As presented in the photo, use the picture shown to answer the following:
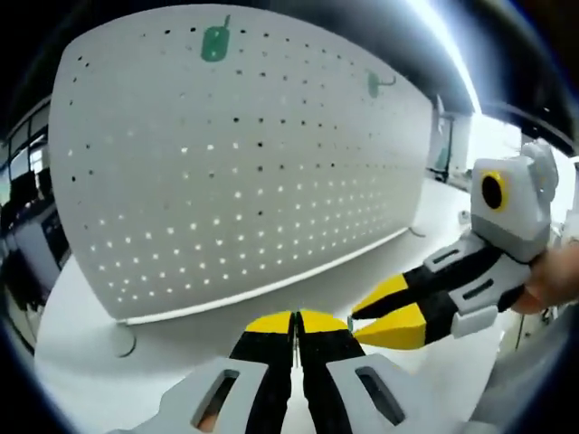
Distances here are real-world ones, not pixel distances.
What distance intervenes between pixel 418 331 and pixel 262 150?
0.672 ft

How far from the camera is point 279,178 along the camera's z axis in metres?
0.215

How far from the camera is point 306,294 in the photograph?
0.900ft

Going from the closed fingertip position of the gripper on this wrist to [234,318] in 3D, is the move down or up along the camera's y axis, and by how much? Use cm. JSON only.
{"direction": "down", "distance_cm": 7.9}

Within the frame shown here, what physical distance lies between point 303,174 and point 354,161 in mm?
92

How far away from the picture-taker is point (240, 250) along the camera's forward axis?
225 millimetres

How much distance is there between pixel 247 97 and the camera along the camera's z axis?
0.157m

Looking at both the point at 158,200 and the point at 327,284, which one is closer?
the point at 158,200

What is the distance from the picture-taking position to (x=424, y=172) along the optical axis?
1.402 ft

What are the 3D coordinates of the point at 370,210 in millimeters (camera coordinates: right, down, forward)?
(146, -20, 337)

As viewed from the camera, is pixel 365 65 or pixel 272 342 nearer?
pixel 272 342

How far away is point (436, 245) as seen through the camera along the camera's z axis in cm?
40.8

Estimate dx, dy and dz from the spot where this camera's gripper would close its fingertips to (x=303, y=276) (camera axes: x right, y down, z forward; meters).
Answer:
(0.021, 0.040, 0.182)

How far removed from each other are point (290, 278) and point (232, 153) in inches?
8.05

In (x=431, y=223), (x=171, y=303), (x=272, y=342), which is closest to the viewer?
(x=272, y=342)

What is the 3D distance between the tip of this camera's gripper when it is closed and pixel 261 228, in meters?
0.118

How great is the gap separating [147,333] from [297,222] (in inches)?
10.31

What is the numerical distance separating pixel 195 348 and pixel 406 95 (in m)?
0.545

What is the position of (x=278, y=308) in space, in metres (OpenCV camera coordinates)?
(-0.019, 0.121, 0.247)

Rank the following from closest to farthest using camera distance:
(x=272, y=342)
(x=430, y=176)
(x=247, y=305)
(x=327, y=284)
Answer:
(x=272, y=342) → (x=247, y=305) → (x=327, y=284) → (x=430, y=176)

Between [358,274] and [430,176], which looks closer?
[358,274]

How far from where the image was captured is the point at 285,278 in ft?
0.941

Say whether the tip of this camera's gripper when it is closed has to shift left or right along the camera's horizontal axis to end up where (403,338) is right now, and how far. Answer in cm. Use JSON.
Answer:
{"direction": "right", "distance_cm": 6.9}

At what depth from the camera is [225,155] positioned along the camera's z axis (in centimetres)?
17.3

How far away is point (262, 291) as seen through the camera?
27.1 cm

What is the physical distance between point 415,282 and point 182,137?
0.740 feet

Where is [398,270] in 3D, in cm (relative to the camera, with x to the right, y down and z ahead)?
(20.6, 9.6, 32.3)
